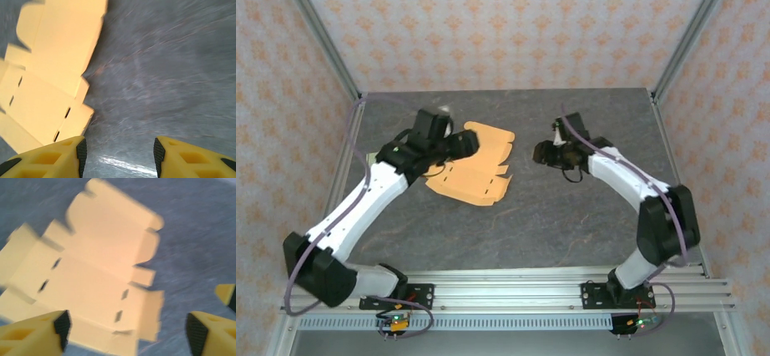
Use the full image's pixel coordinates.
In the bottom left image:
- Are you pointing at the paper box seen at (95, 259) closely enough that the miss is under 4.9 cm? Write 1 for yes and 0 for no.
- 0
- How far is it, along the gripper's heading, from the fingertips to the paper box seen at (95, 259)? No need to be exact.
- approximately 22 cm
